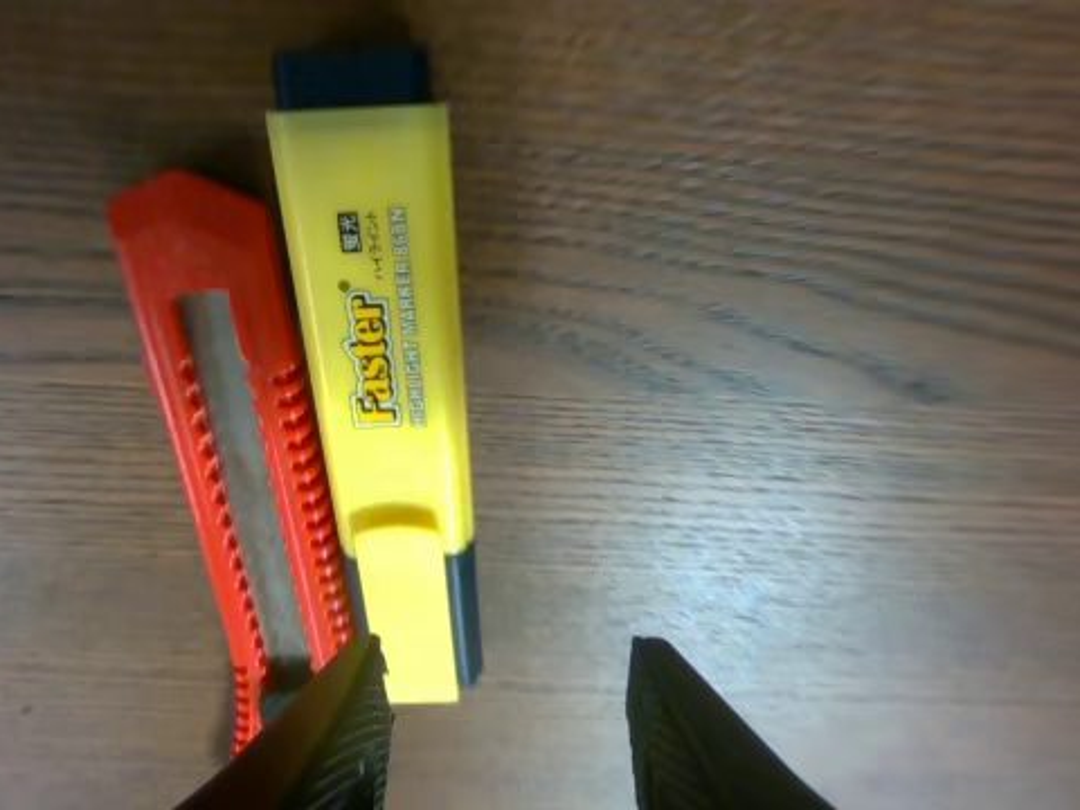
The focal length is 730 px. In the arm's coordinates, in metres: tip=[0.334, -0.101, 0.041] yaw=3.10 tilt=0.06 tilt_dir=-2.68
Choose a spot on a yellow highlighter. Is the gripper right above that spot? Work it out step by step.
Yellow highlighter: pixel (361, 122)
Where the gripper would land: (499, 482)
Offset right in the image ≈ -0.019 m
Offset up in the image ≈ 0.065 m
Image right, in the arm's axes = (cos(yaw), sin(yaw)) = (cos(3.10), sin(3.10)) = (-0.999, 0.042)
Image up, in the arm's axes = (-sin(yaw), cos(yaw)) = (-0.042, -0.999)
Move = offset right · image right + offset up · image up = -0.019 · (-0.999, 0.042) + 0.065 · (-0.042, -0.999) = (0.016, -0.066) m
Target = tip + move = (0.334, -0.101) + (0.016, -0.066) = (0.350, -0.167) m
Length of the move = √(0.016² + (-0.066)²) = 0.068 m
Lined up (within 0.02 m)? 0.068 ≥ 0.02, so no
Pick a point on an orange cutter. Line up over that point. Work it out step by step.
Orange cutter: pixel (190, 228)
Where the gripper would land: (499, 482)
Offset right in the image ≈ -0.046 m
Offset up in the image ≈ 0.050 m
Image right, in the arm's axes = (cos(yaw), sin(yaw)) = (cos(3.10), sin(3.10)) = (-0.999, 0.042)
Image up, in the arm's axes = (-sin(yaw), cos(yaw)) = (-0.042, -0.999)
Move = offset right · image right + offset up · image up = -0.046 · (-0.999, 0.042) + 0.050 · (-0.042, -0.999) = (0.044, -0.052) m
Target = tip + move = (0.334, -0.101) + (0.044, -0.052) = (0.378, -0.153) m
Length of the move = √(0.044² + (-0.052)²) = 0.068 m
Lined up before moving (within 0.02 m)? 0.068 ≥ 0.02, so no
